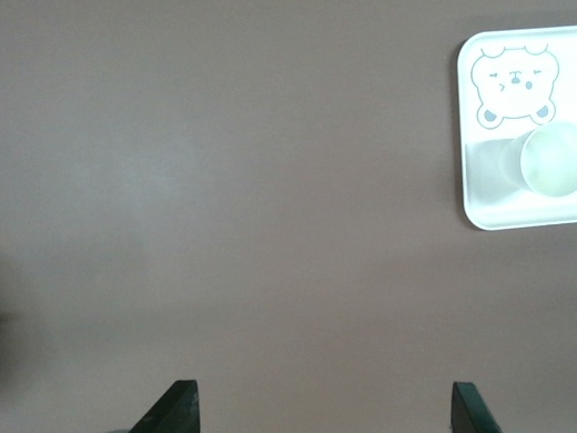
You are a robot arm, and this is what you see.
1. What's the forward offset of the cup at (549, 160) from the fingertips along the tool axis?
0.345 metres
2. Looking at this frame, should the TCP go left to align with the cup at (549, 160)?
Nope
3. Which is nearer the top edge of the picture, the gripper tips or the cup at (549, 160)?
The cup at (549, 160)
